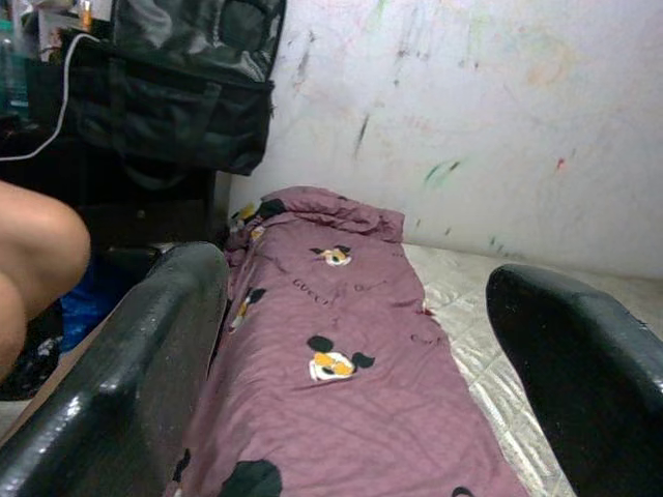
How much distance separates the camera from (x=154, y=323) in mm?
65

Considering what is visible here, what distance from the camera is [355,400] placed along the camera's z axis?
720 mm

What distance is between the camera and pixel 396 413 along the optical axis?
27.84 inches

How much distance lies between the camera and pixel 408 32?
1317mm

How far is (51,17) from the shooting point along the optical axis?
1.041m

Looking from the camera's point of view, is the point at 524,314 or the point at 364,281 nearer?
the point at 524,314

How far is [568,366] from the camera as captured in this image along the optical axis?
0.073 m

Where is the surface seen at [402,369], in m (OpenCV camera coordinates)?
(0.134, 0.241, 0.822)

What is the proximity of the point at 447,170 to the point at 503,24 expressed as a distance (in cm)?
48.8

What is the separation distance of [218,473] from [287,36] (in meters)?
1.180

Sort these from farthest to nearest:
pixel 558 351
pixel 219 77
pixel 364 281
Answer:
pixel 364 281, pixel 219 77, pixel 558 351

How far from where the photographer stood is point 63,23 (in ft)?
3.571

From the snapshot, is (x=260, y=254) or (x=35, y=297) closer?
(x=35, y=297)

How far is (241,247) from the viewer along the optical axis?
138.0 centimetres

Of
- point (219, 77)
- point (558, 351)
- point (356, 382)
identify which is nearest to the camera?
point (558, 351)

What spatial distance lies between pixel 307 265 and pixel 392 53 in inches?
29.13

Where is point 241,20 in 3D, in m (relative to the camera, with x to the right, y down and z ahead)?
(-0.266, -0.653, 1.217)

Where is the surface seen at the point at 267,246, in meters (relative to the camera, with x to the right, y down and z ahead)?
(-0.190, 0.003, 1.215)

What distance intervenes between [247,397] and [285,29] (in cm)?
107.3

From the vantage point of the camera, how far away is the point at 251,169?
3.474 feet

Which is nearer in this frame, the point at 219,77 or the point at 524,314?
the point at 524,314

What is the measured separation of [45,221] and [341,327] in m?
0.573

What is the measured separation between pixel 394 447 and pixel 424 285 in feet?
2.194
